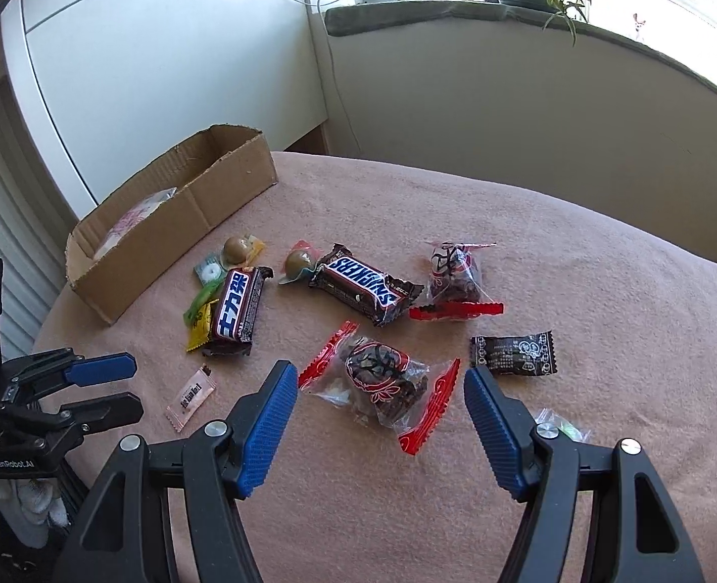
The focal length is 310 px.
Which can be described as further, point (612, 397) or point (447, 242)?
point (447, 242)

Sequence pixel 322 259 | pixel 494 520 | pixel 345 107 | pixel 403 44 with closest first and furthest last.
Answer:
pixel 494 520
pixel 322 259
pixel 403 44
pixel 345 107

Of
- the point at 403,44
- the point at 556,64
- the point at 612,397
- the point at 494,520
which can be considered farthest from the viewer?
the point at 403,44

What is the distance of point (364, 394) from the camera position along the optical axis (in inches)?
5.89

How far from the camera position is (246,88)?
52.0 cm

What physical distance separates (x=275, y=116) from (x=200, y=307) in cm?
58.4

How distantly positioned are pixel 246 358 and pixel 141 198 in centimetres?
31.8

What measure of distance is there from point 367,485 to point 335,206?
0.774 ft

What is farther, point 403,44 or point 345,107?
point 345,107

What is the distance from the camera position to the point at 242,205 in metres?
0.314

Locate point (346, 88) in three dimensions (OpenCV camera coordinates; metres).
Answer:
(-0.036, -0.506, 0.659)

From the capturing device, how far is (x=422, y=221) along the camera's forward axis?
0.256 metres

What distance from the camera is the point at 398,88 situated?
60.1 cm

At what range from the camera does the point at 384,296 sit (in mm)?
194

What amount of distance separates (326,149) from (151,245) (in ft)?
2.351

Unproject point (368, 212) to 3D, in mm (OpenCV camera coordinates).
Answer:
(9, -71, 274)

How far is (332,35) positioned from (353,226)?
0.626 meters

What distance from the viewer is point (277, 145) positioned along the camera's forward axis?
670 mm

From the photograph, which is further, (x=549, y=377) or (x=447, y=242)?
(x=447, y=242)

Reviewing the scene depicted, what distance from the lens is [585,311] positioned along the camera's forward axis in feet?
0.576

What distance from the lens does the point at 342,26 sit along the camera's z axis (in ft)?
1.732

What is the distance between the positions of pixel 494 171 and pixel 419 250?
0.542m

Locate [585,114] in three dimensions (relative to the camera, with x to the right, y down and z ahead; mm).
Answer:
(449, -358, 422)
